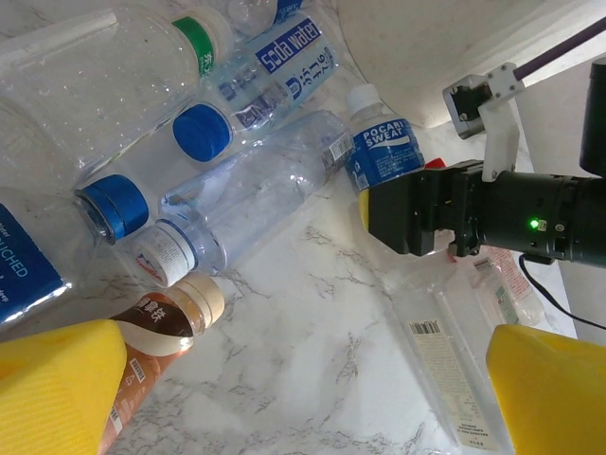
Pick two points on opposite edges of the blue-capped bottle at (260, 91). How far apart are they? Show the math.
True span ≈ 5.1 cm
Edge pixels: (232, 56), (282, 119)
Apparent span = √((282 - 232)² + (119 - 56)²) = 80 px
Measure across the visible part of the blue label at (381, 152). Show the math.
True span ≈ 6.1 cm
Edge pixels: (348, 166), (416, 139)
Apparent span = √((416 - 348)² + (166 - 139)²) = 73 px
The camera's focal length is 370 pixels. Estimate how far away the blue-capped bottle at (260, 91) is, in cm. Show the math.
Distance from the camera = focal length × true span / apparent span = 370 × 5.1 / 80 = 23.6 cm
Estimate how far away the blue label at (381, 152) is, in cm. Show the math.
Distance from the camera = focal length × true span / apparent span = 370 × 6.1 / 73 = 30.9 cm
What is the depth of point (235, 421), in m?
0.224
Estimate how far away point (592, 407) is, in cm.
6.2
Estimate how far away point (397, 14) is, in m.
0.356
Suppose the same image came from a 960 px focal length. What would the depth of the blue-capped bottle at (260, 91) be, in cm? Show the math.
Distance from the camera = focal length × true span / apparent span = 960 × 5.1 / 80 = 61.2 cm
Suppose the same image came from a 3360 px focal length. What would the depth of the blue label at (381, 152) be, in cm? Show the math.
Distance from the camera = focal length × true span / apparent span = 3360 × 6.1 / 73 = 280.8 cm
